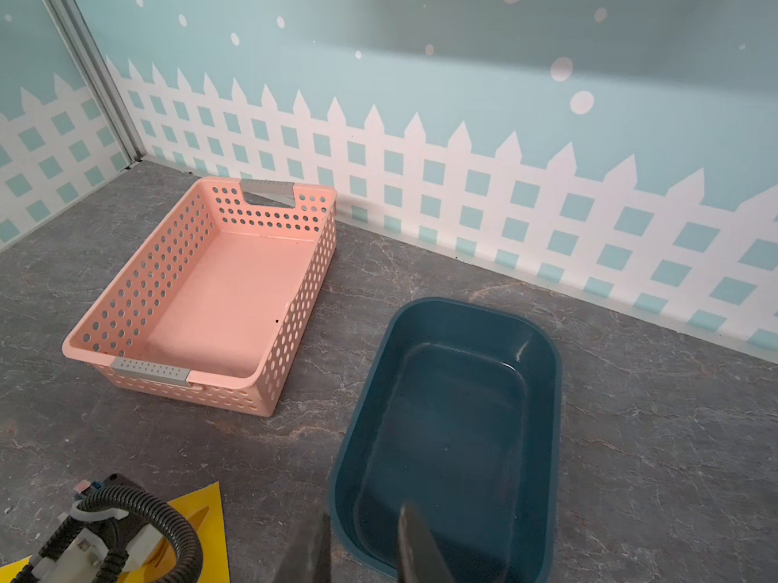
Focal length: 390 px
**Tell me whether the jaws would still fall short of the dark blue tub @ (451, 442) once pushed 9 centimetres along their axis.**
Yes.

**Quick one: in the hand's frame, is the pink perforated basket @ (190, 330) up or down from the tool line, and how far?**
15.1 centimetres down.

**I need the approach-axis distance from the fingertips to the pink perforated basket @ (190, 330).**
36.5 centimetres.

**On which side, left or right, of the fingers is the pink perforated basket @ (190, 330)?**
Left.

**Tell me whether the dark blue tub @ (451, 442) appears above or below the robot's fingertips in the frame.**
Above.

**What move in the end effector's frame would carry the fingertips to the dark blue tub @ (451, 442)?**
9.0 centimetres right, then 19.0 centimetres down, then 22.1 centimetres forward.

